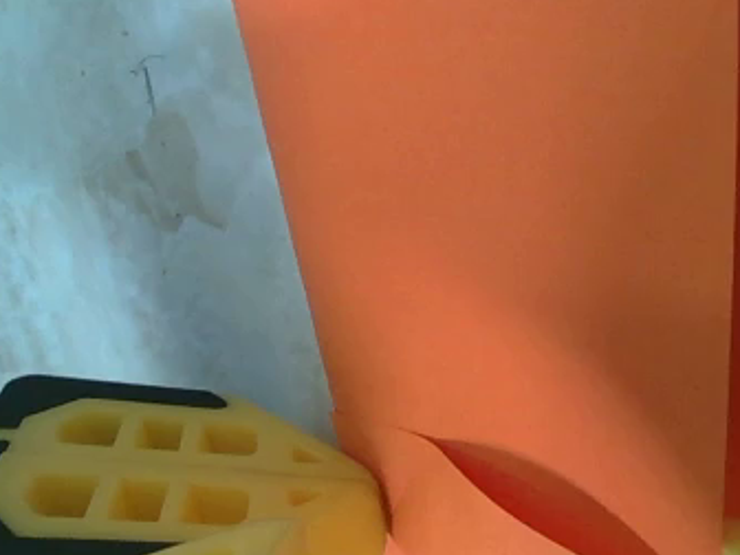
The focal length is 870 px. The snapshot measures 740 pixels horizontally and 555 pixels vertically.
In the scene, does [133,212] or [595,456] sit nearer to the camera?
[595,456]

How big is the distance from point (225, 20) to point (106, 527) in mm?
85

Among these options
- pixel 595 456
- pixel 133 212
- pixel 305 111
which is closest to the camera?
pixel 595 456

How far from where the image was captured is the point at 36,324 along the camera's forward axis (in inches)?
13.13

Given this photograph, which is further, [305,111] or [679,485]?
[305,111]

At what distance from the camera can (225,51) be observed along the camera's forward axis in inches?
6.22

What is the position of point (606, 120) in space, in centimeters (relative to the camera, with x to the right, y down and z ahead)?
(2.6, -1.7, 9.2)

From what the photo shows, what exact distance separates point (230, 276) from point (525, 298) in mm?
89

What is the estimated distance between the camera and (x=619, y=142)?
0.299ft

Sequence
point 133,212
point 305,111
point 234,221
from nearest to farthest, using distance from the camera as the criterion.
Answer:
point 305,111, point 234,221, point 133,212

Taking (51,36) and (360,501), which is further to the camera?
(51,36)

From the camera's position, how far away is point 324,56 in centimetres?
13.0

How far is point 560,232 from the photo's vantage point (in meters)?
0.102

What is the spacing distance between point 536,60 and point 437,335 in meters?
0.048

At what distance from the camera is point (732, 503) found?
94 millimetres

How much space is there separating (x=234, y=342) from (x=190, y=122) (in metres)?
0.048

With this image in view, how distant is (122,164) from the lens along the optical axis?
215 mm

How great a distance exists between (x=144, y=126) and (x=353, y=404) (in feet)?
0.272

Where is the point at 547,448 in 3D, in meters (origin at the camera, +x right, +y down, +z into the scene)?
(0.024, 0.023, 0.117)

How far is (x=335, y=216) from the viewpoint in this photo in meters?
0.142

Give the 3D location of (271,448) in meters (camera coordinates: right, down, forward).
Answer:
(-0.017, 0.031, 0.163)

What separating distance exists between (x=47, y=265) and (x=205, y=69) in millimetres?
153

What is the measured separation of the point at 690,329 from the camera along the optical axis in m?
0.091
